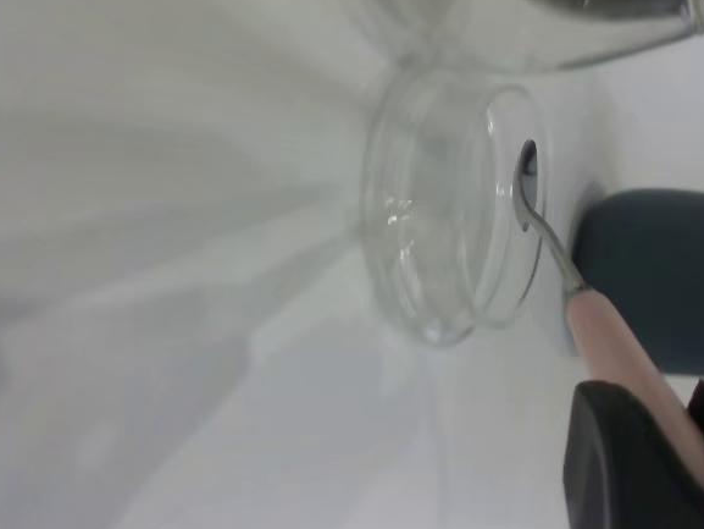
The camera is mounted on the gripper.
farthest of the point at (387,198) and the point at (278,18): The point at (387,198).
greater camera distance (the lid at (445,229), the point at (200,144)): The lid at (445,229).
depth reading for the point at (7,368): 12.4 centimetres.
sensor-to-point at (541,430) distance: 34.8 centimetres.
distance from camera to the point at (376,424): 22.3 centimetres.
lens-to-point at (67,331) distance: 13.2 centimetres.
